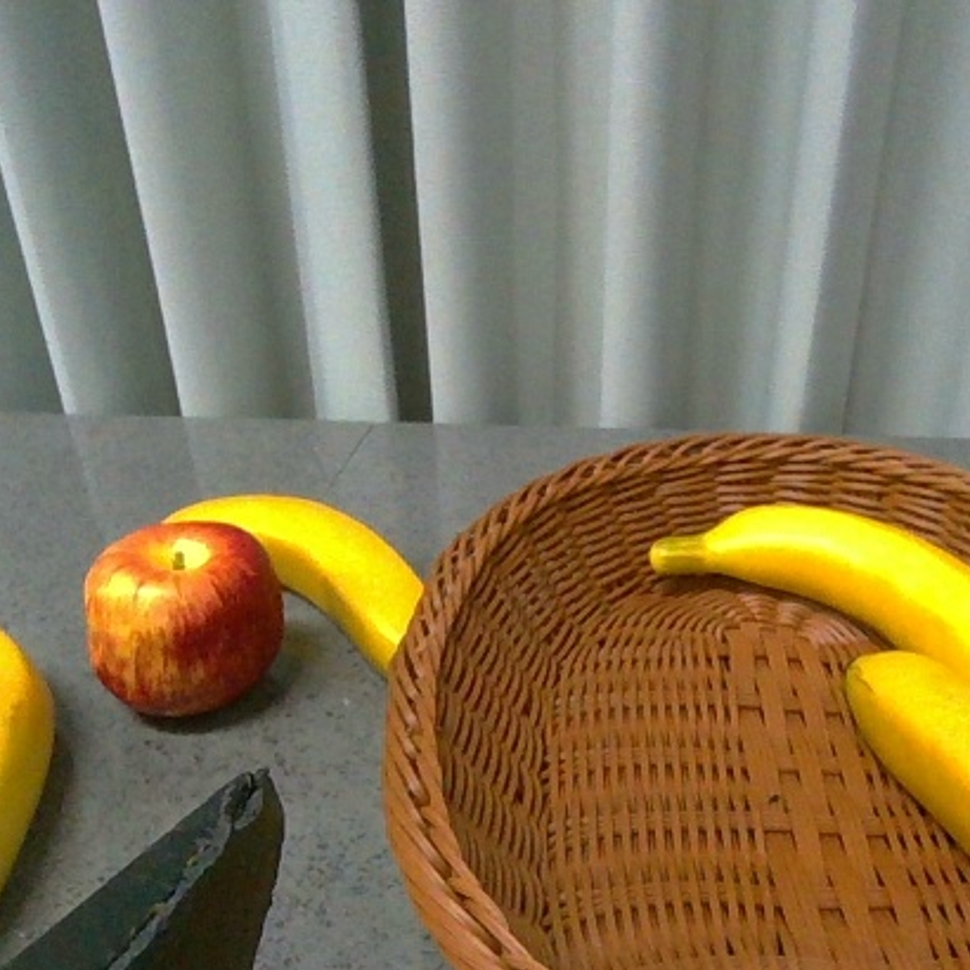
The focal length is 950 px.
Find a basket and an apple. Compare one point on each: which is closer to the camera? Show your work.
Basket: pixel (663, 864), depth ≈ 28.2 cm
Apple: pixel (185, 592), depth ≈ 33.4 cm
Comparison: 28.2 < 33.4
Answer: basket
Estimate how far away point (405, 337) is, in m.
0.628
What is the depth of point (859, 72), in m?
0.525
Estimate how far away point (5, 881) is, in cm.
28.9
